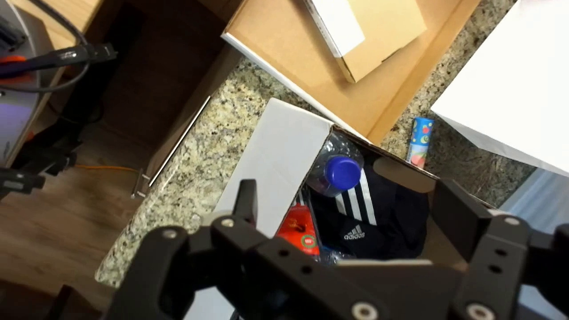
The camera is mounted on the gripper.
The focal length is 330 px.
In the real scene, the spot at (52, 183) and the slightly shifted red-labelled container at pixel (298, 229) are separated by 1.30 m, point to point.
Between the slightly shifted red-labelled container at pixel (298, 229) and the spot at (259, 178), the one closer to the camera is the slightly shifted red-labelled container at pixel (298, 229).
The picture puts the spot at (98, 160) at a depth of 1.29 m.
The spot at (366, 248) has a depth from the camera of 0.49 m.
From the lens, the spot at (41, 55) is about 0.36 m away.
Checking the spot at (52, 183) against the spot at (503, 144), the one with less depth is the spot at (503, 144).
